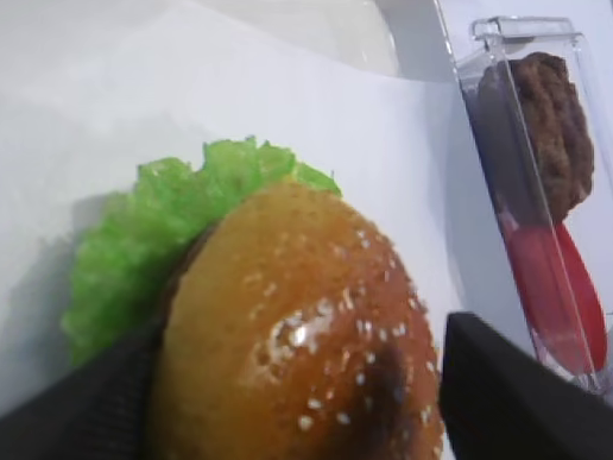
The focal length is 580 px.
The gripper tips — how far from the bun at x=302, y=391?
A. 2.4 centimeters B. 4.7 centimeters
A. 2.4 centimeters
